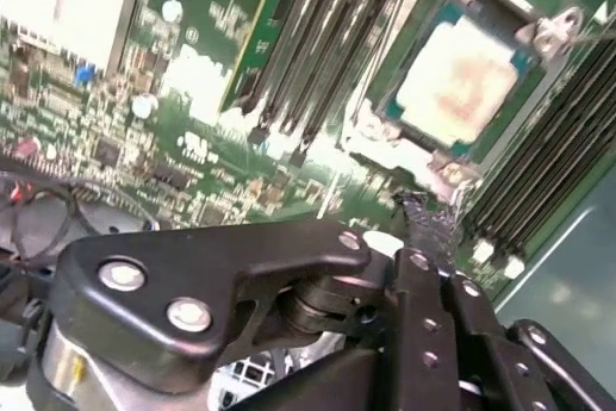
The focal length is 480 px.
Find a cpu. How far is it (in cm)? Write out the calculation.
Pixel: (462, 82)
Edge pixels: (423, 132), (489, 36)
Size in pixels = sqrt((489 - 423)**2 + (132 - 36)**2) = 116 px
Real size ~ 4.9 cm
Depth = focal length * real size / size in pixels = 480 * 4.9 / 116 = 20.3 cm
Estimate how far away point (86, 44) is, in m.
0.199
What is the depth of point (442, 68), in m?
0.204
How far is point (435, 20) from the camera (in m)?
0.196
